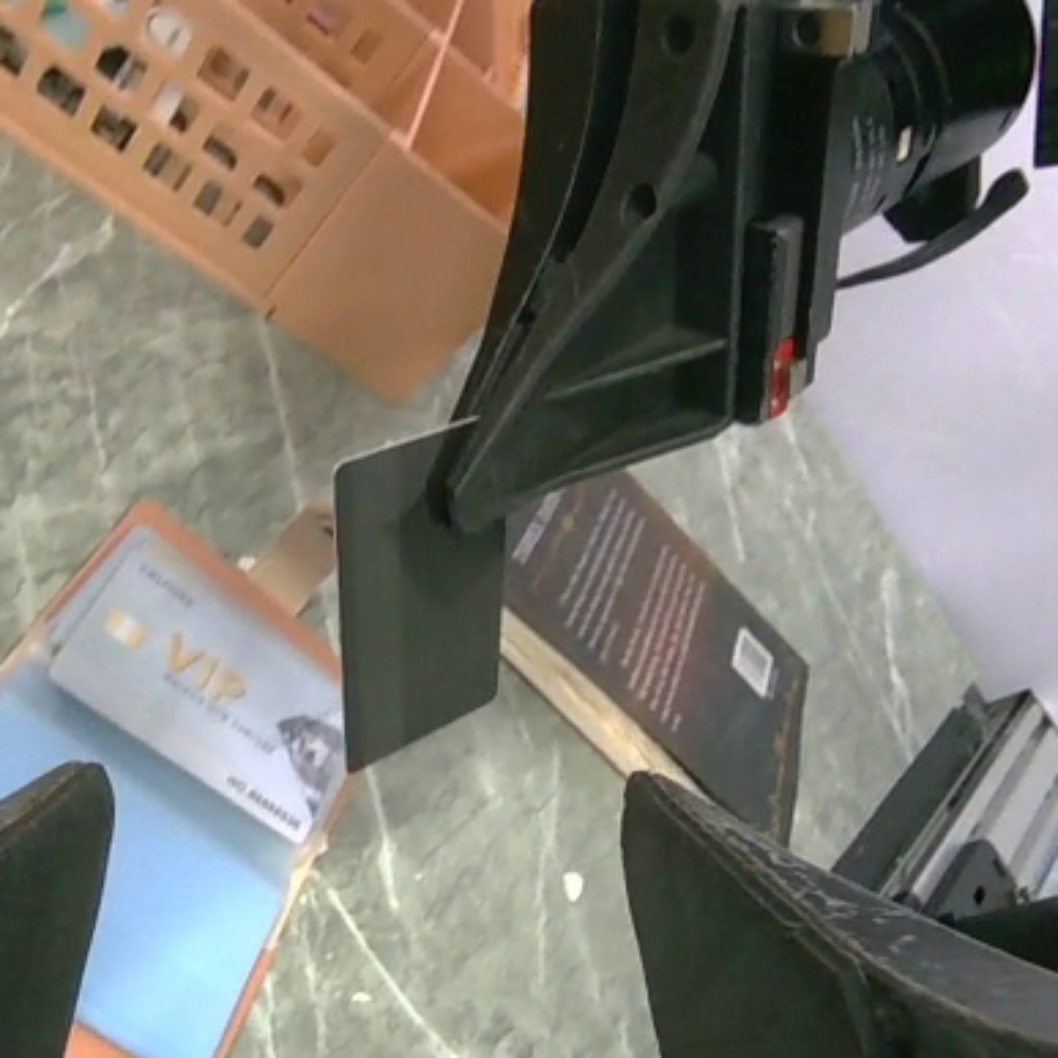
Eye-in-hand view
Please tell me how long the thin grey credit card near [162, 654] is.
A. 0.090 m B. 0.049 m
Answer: A
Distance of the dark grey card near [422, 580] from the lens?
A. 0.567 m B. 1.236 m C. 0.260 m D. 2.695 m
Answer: C
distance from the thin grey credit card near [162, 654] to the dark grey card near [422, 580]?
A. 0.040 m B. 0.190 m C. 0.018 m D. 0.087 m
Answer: D
